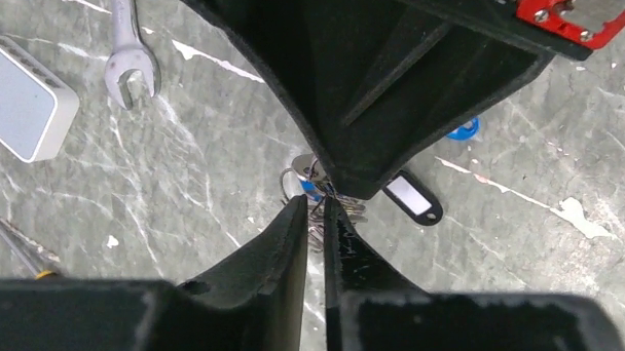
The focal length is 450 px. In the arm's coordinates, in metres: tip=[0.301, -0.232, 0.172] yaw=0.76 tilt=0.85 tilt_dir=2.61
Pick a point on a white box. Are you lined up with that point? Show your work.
White box: at (9, 93)
Spot straight below the gripper: (395, 161)
Error right in the picture ≈ -0.315 m
Error up in the picture ≈ 0.047 m
Picture right, in the arm's axes = (cos(yaw), sin(yaw)) = (cos(0.76), sin(0.76)) = (0.725, 0.689)
Picture up, in the arm's axes = (-sin(yaw), cos(yaw)) = (-0.689, 0.725)
Move = error right × picture right + error up × picture up = -0.315 × (0.725, 0.689) + 0.047 × (-0.689, 0.725) = (-0.261, -0.183) m
Goal = tip + move = (0.301, -0.232) + (-0.261, -0.183) = (0.040, -0.415) m
Length of the move = √((-0.261)² + (-0.183)²) = 0.319 m
Lined up (within 0.02 m)? 0.319 ≥ 0.02, so no
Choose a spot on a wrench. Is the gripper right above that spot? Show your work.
Wrench: at (131, 59)
Spot straight below the gripper: (395, 161)
Error right in the picture ≈ -0.203 m
Error up in the picture ≈ 0.073 m
Picture right, in the arm's axes = (cos(yaw), sin(yaw)) = (cos(0.76), sin(0.76)) = (0.725, 0.689)
Picture up, in the arm's axes = (-sin(yaw), cos(yaw)) = (-0.689, 0.725)
Move = error right × picture right + error up × picture up = -0.203 × (0.725, 0.689) + 0.073 × (-0.689, 0.725) = (-0.197, -0.087) m
Goal = tip + move = (0.301, -0.232) + (-0.197, -0.087) = (0.104, -0.319) m
Length of the move = √((-0.197)² + (-0.087)²) = 0.215 m
Lined up (within 0.02 m)? 0.215 ≥ 0.02, so no
